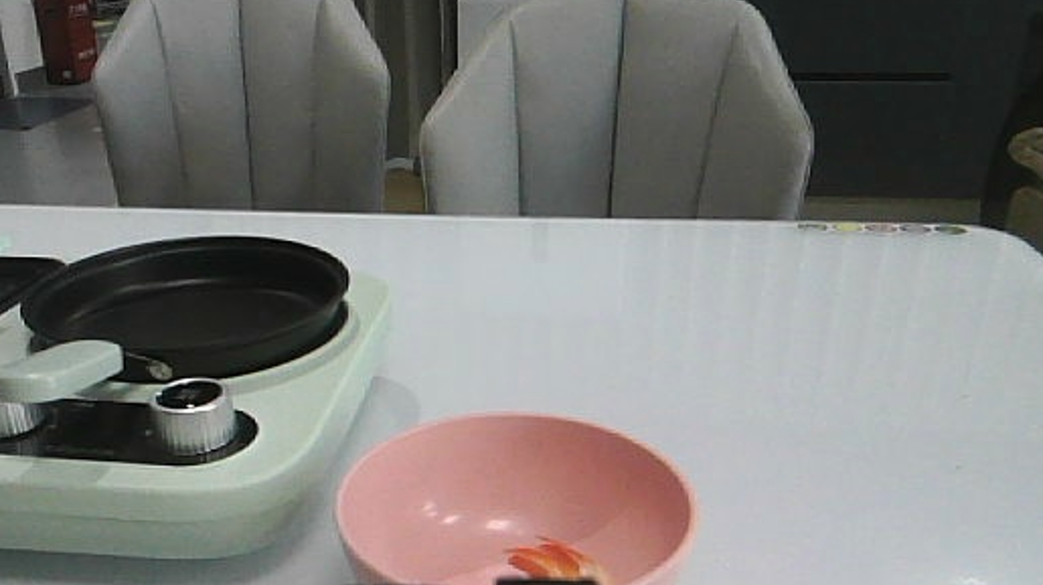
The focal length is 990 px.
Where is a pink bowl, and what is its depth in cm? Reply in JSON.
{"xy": [460, 490], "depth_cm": 42.2}
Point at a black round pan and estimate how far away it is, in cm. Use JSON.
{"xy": [207, 306], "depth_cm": 55.6}
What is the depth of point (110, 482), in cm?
38.1
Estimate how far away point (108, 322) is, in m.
0.53
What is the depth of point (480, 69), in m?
1.26
